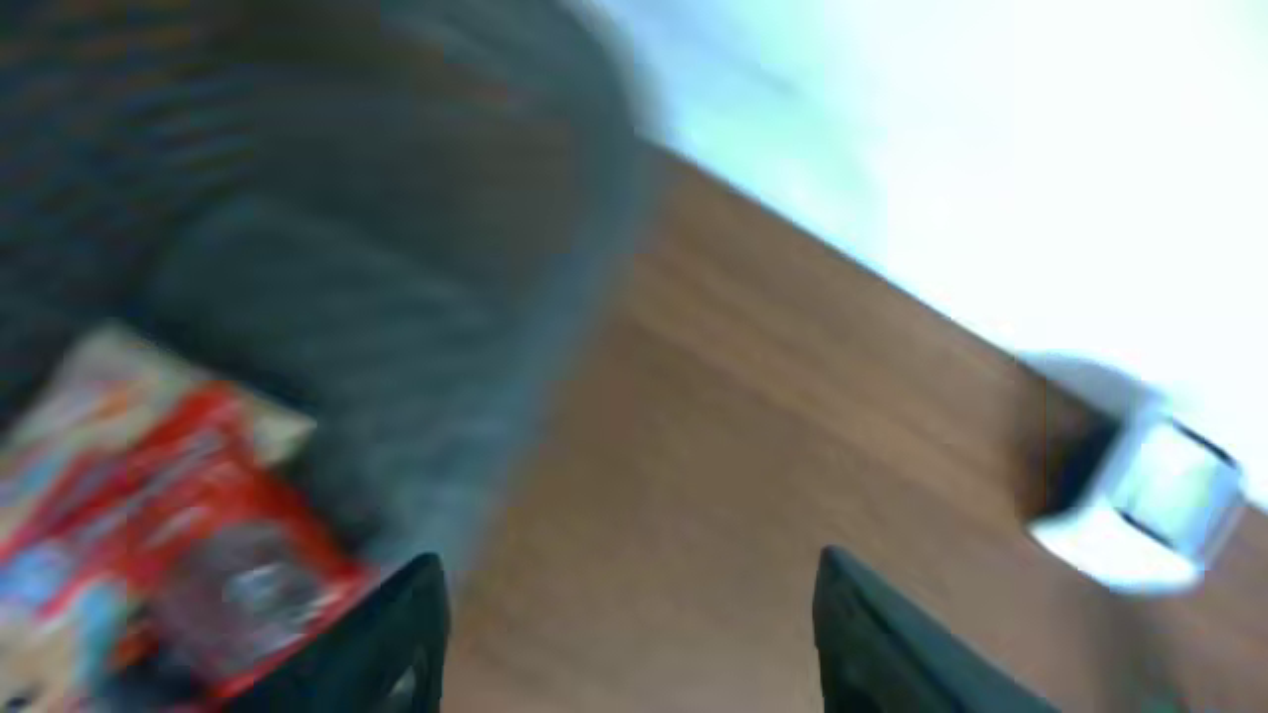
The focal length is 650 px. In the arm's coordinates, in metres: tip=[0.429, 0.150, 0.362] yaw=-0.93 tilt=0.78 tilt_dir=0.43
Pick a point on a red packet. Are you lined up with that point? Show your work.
Red packet: at (189, 525)
Spot straight below the gripper: (525, 561)
Offset right in the picture ≈ -0.185 m
Offset up in the picture ≈ 0.017 m
Picture right, in the arm's axes = (cos(yaw), sin(yaw)) = (cos(-0.93), sin(-0.93)) = (0.598, -0.802)
Picture up, in the arm's axes = (-sin(yaw), cos(yaw)) = (0.802, 0.598)
Move = offset right × picture right + offset up × picture up = -0.185 × (0.598, -0.802) + 0.017 × (0.802, 0.598) = (-0.097, 0.159) m
Target = tip + move = (0.429, 0.150) + (-0.097, 0.159) = (0.332, 0.309) m
Distance to move = √((-0.097)² + 0.159²) = 0.186 m
Lined up (within 0.02 m)? 0.186 ≥ 0.02, so no
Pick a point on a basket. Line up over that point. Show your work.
Basket: at (397, 258)
Spot straight below the gripper: (525, 561)
Offset right in the picture ≈ -0.102 m
Offset up in the picture ≈ 0.200 m
Picture right, in the arm's axes = (cos(yaw), sin(yaw)) = (cos(-0.93), sin(-0.93)) = (0.598, -0.802)
Picture up, in the arm's axes = (-sin(yaw), cos(yaw)) = (0.802, 0.598)
Move = offset right × picture right + offset up × picture up = -0.102 × (0.598, -0.802) + 0.200 × (0.802, 0.598) = (0.099, 0.201) m
Target = tip + move = (0.429, 0.150) + (0.099, 0.201) = (0.528, 0.351) m
Distance to move = √(0.099² + 0.201²) = 0.224 m
Lined up before moving (within 0.02 m)? 0.224 ≥ 0.02, so no
